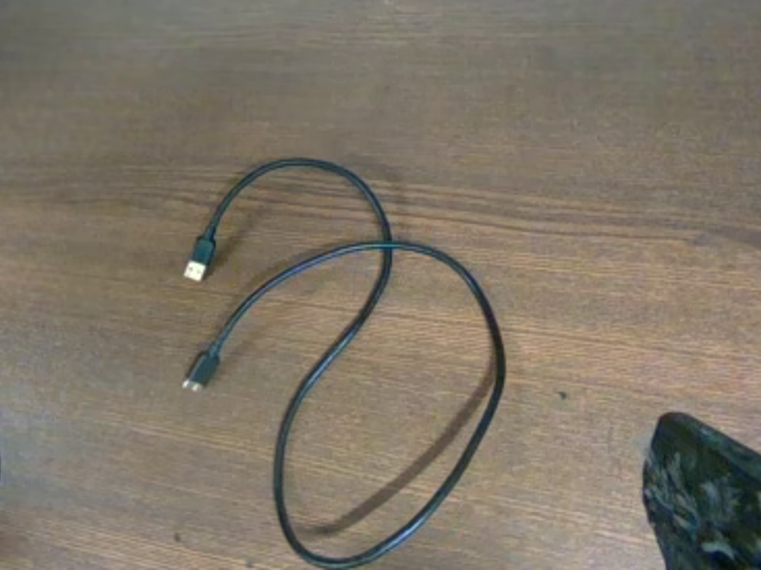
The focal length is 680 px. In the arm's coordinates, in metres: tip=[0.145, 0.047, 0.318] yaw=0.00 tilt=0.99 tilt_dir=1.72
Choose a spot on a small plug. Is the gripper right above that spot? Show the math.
Small plug: at (204, 363)
Where the gripper would land: (456, 560)
Offset right in the picture ≈ -0.158 m
Offset up in the picture ≈ 0.118 m
Picture right, in the arm's axes = (cos(yaw), sin(yaw)) = (cos(0.00), sin(0.00)) = (1.000, 0.000)
Picture up, in the arm's axes = (-sin(yaw), cos(yaw)) = (0.000, 1.000)
Move = offset right * picture right + offset up * picture up = -0.158 * (1.000, 0.000) + 0.118 * (0.000, 1.000) = (-0.158, 0.118) m
Goal = tip + move = (0.145, 0.047) + (-0.158, 0.118) = (-0.013, 0.165) m
Distance to move = sqrt((-0.158)^2 + 0.118^2) = 0.197 m
Lined up (within 0.02 m)? 0.197 >= 0.02, so no
